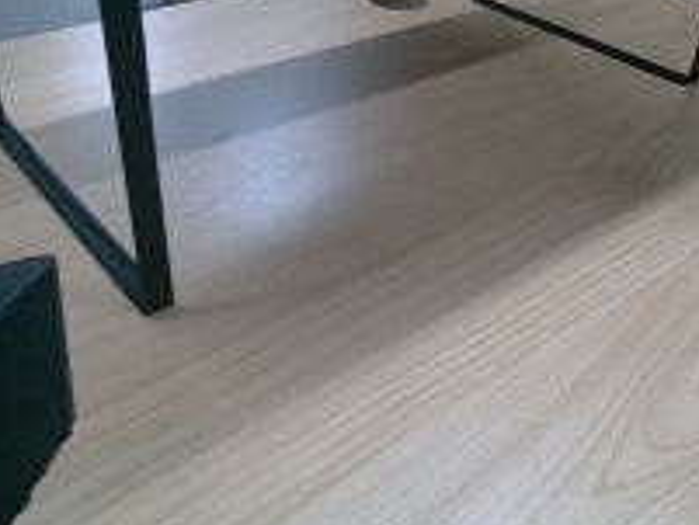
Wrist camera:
Input: How much larger is the depth of the spot at (x=603, y=165) than that of the spot at (x=5, y=300) in millimeters?
Output: 378 millimeters
Input: How far is the spot at (x=690, y=283) from me, looking through this camera in millimeters?
Output: 367 millimeters
Input: Please report the distance between the lens and the spot at (x=669, y=432). Answer in millimeters.
Output: 292 millimeters
Input: Measure how far the spot at (x=495, y=349) and the spot at (x=603, y=165) are from each other. Answer in millimeters.
Output: 188 millimeters
Input: How far back from the lens is the spot at (x=495, y=349) in millimeters?
Output: 323 millimeters
Input: For the log: distance between the spot at (x=690, y=283) and the spot at (x=669, y=432) in millimeters?
Output: 102 millimeters
Input: Looking at this photo, what's the depth of the spot at (x=126, y=53) in millimeters?
Output: 249 millimeters
Input: distance from camera to the spot at (x=137, y=241) in millimeters?
Output: 301 millimeters
